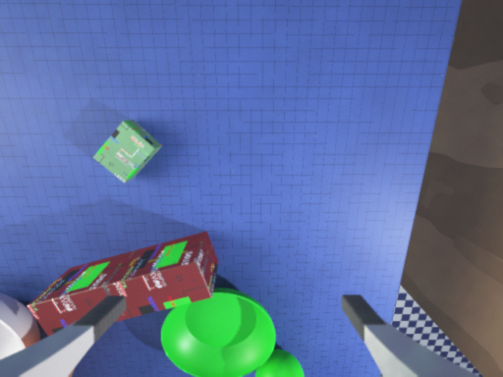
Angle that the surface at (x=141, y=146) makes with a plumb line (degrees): 89
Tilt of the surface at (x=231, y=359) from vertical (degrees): 40
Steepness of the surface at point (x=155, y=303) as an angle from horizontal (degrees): 0
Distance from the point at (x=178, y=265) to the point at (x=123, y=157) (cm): 12
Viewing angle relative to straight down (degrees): 17
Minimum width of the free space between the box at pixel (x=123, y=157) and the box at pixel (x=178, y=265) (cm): 9
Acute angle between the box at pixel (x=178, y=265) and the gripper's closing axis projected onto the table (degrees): 15
